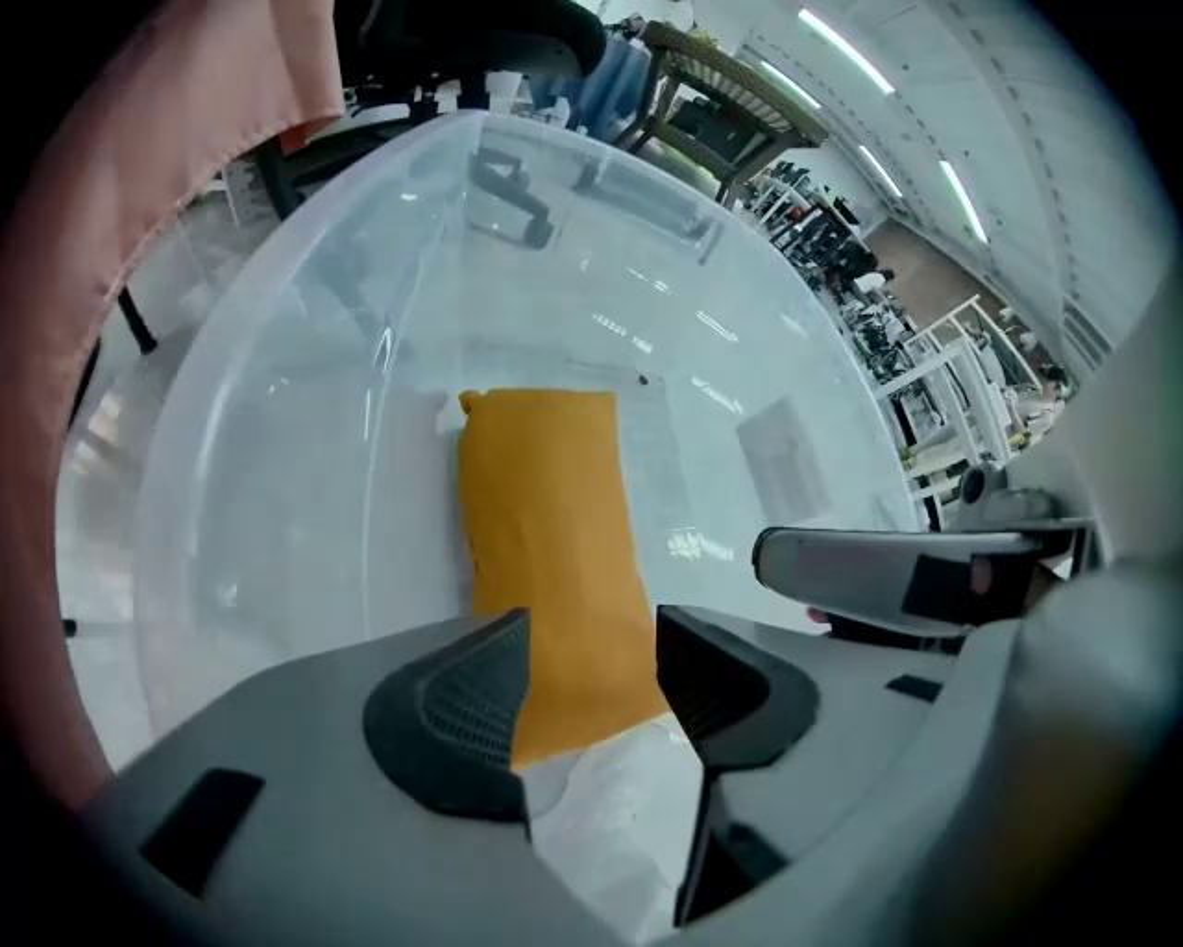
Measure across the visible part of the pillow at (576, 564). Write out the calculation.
True size ≈ 14.0 cm
Opposite edges: (475, 582), (633, 555)
Size in pixels = √((633 - 475)² + (582 - 555)²) = 160 px
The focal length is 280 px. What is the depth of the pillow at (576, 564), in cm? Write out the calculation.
Depth = focal length · true size / size in pixels = 280 · 14.0 / 160 = 24.5 cm
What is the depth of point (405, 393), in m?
0.314
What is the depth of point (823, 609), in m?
0.066
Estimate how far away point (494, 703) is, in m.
0.068
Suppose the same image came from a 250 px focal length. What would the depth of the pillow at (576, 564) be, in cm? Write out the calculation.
Depth = focal length · true size / size in pixels = 250 · 14.0 / 160 = 21.9 cm
